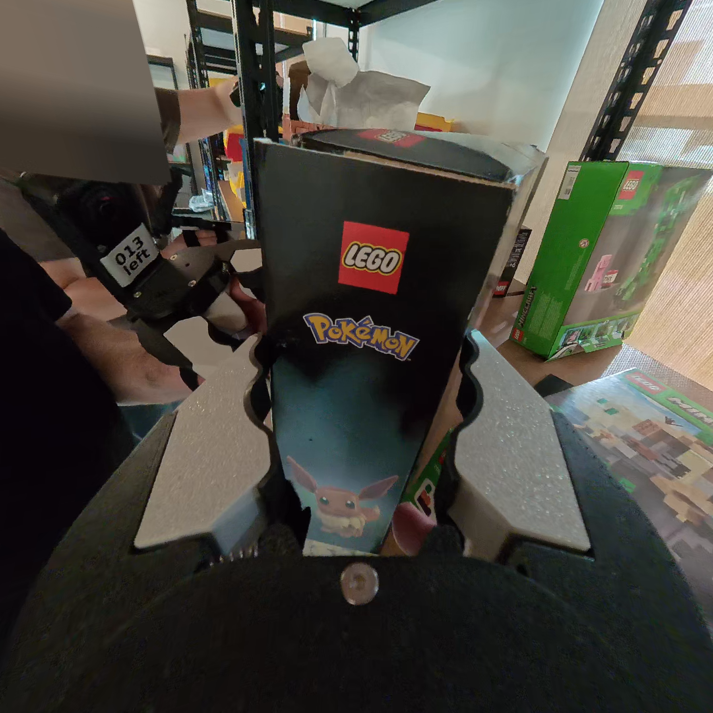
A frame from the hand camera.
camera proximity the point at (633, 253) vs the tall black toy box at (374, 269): the tall black toy box at (374, 269)
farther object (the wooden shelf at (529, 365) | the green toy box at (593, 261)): the wooden shelf
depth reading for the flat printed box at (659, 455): 0.319 meters
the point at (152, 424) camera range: 0.514 meters
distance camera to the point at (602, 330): 0.507 meters
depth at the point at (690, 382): 0.492 meters
